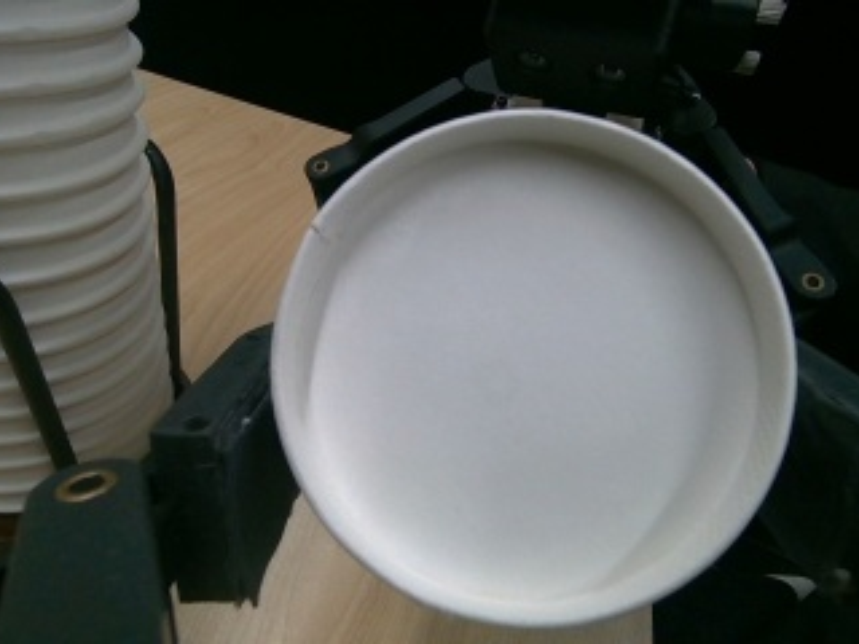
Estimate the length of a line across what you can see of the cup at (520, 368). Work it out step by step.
Real size ≈ 6.3 cm
Edges: (272, 368), (795, 368)
Size in the image = 795 − 272 = 523 px
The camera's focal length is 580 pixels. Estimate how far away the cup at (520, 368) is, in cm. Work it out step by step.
Depth = focal length × real size / size in the image = 580 × 6.3 / 523 = 7.0 cm
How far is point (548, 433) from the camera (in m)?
0.074
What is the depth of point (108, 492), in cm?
6.2
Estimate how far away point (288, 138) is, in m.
0.524
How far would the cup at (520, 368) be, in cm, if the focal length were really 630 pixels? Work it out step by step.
Depth = focal length × real size / size in the image = 630 × 6.3 / 523 = 7.6 cm
